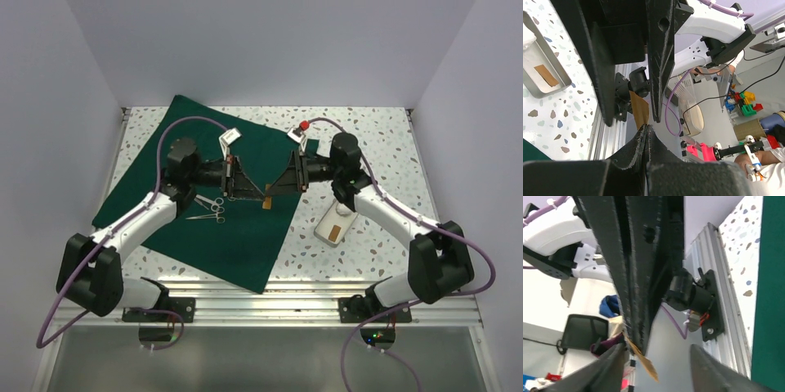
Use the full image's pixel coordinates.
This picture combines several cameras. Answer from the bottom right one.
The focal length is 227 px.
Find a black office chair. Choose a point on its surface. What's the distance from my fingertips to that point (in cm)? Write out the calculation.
Where the fingertips would meet: at (657, 348), depth ≈ 14.9 cm
Black office chair: at (582, 330), depth ≈ 241.3 cm
Forward = object depth - fingertip depth = 241.3 - 14.9 = 226.4 cm
Right of the fingertips ≈ -81.2 cm
Down from the fingertips ≈ 8.2 cm
Distance = √(forward² + right² + down²) = √(226.4² + (-81.2)² + 8.2²) = 240.7 cm
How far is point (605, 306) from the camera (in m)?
2.29
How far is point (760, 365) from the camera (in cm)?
39.7
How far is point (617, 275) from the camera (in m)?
0.14
